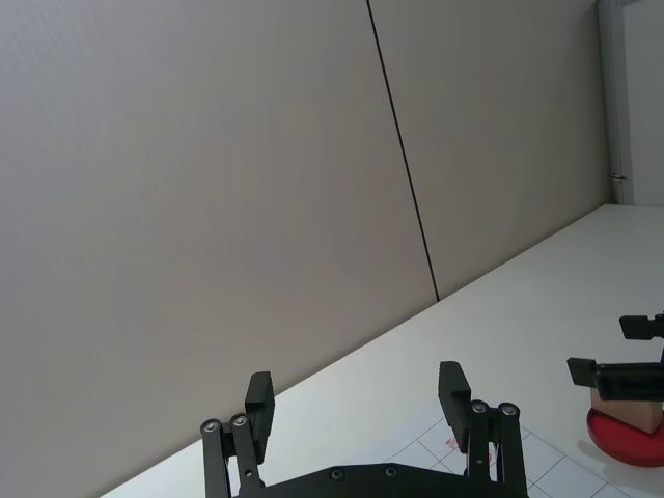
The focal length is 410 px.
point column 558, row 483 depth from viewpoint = 30 cm
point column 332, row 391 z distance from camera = 47 cm
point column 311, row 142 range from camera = 49 cm
